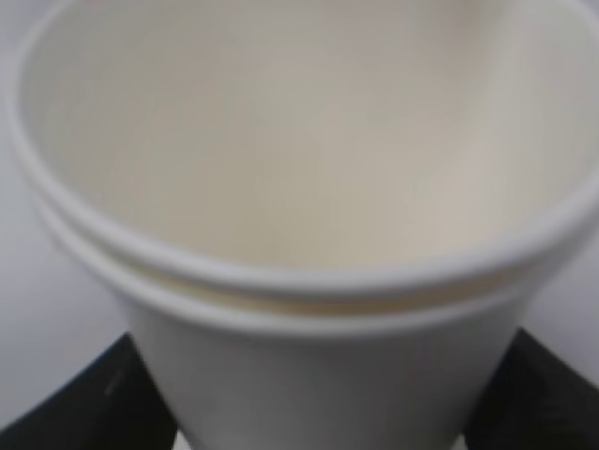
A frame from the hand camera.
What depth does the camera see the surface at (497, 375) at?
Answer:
About 9.9cm.
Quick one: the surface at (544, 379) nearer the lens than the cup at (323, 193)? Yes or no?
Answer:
yes
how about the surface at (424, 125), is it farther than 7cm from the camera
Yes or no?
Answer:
yes
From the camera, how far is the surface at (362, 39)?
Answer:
It's about 11.1cm away.
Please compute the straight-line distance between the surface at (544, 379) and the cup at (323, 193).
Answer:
About 6.0cm apart.
